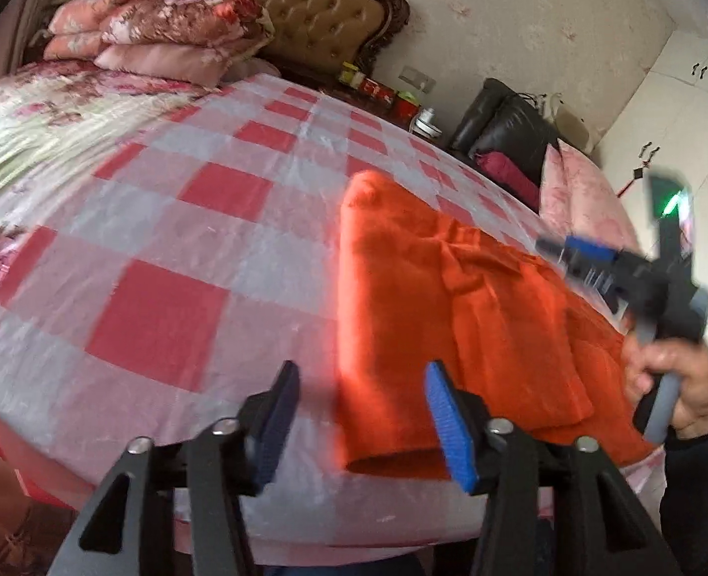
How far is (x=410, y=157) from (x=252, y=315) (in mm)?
361

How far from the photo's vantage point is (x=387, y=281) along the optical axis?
0.567ft

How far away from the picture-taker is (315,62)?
1.191m

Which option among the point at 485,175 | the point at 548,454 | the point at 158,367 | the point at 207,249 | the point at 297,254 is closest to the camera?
the point at 548,454

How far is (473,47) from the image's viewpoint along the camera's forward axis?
1110 mm

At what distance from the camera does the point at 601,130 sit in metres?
1.215

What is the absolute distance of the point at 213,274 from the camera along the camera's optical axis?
5.72 inches

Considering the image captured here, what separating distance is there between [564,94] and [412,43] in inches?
35.09

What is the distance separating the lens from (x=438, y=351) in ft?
0.521

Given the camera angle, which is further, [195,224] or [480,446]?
[195,224]

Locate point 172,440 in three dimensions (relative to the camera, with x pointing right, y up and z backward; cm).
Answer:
(-6.7, -5.5, -8.8)

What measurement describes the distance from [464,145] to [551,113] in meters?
0.511

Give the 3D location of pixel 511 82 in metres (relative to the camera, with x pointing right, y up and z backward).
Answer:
(0.818, 1.094, -1.198)

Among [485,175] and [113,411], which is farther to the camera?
[485,175]

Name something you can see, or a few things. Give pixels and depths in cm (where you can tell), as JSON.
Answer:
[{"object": "cluttered bedside table", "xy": [380, 95], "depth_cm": 118.8}, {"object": "pink pillow", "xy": [585, 194], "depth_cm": 85.1}, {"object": "black leather chair", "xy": [506, 124], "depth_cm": 110.4}, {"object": "padded headboard", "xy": [306, 10]}, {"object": "red-and-white checked bedsheet", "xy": [192, 263], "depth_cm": 14.3}]

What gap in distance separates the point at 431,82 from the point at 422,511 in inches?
66.50

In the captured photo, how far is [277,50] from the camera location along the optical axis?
1.147 meters

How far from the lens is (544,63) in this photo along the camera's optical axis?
1069 millimetres
